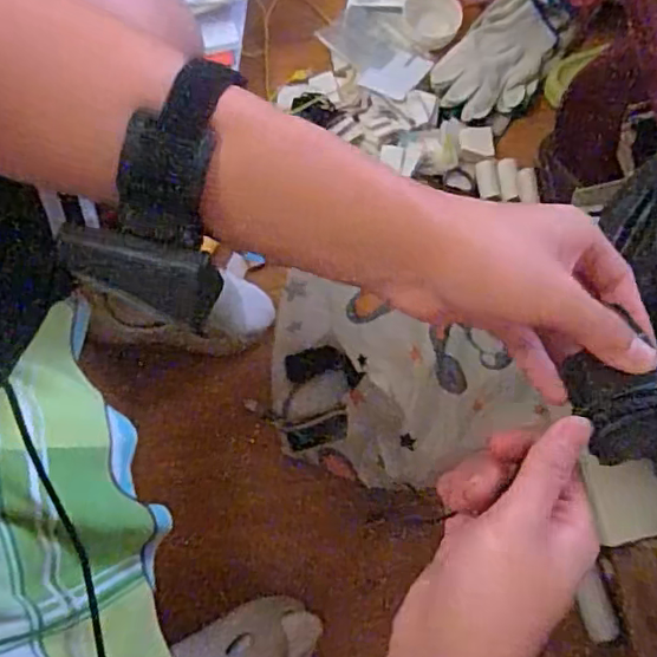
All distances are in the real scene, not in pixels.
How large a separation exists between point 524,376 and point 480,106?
43.3 cm

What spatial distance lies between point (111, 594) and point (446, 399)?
379mm

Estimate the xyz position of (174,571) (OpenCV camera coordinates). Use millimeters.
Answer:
(-187, 296, 852)

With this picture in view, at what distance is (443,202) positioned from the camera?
0.979 ft

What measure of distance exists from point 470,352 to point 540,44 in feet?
1.722

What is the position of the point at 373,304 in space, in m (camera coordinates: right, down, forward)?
(0.047, -0.025, 0.706)

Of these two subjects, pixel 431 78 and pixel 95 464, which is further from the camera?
pixel 431 78

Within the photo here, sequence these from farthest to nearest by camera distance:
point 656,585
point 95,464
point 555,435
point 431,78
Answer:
1. point 431,78
2. point 656,585
3. point 95,464
4. point 555,435

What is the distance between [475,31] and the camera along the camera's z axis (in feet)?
3.235

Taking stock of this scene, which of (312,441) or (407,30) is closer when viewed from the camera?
(312,441)

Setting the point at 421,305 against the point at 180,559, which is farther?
the point at 180,559

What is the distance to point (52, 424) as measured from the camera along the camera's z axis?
531mm

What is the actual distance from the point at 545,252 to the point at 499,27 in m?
0.801

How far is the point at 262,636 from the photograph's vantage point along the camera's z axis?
2.497 feet

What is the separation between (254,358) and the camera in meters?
0.908

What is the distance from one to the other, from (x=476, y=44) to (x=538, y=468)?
2.781 feet

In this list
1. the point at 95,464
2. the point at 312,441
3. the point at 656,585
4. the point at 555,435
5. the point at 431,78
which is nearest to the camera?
the point at 555,435

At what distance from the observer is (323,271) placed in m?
0.320

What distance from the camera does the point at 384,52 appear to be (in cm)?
102.6

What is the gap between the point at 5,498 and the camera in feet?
1.607

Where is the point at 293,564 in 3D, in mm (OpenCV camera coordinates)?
(-42, 291, 854)

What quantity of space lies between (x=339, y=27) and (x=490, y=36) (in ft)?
0.776

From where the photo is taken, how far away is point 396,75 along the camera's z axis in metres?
0.988
